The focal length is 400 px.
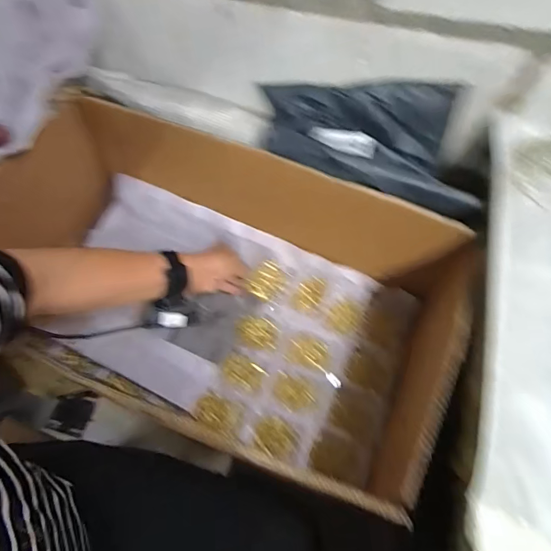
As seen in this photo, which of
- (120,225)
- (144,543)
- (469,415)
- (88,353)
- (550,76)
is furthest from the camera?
(120,225)

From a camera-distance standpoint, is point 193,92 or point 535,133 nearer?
point 535,133

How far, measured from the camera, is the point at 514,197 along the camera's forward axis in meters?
0.479

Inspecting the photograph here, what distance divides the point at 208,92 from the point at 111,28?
15.7 centimetres

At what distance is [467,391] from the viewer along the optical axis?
0.388 meters

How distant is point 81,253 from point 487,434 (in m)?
0.435

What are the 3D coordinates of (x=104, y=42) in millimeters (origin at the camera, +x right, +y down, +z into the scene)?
(-255, -345, 596)

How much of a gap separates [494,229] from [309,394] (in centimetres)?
32.3

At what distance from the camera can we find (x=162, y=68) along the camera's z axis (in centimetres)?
61.8

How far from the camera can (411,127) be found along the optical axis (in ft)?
1.842

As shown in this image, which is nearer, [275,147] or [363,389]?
[275,147]

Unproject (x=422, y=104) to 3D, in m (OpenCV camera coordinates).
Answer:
(0.192, -0.224, 0.538)

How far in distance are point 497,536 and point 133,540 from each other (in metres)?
0.439

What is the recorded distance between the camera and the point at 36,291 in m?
0.394

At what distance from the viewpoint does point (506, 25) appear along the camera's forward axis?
17.55 inches

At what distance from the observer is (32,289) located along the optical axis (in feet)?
1.286

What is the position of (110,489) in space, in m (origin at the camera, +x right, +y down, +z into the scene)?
(-0.232, 0.302, 0.556)

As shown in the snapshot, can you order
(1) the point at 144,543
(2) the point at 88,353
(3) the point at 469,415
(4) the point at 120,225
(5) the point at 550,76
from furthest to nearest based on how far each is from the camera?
(4) the point at 120,225 > (2) the point at 88,353 > (1) the point at 144,543 > (5) the point at 550,76 > (3) the point at 469,415

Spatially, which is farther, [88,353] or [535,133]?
[88,353]

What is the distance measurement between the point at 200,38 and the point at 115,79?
154 mm

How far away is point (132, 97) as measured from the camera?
606mm

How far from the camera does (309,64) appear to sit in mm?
542

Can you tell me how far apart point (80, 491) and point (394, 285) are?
55.2 centimetres
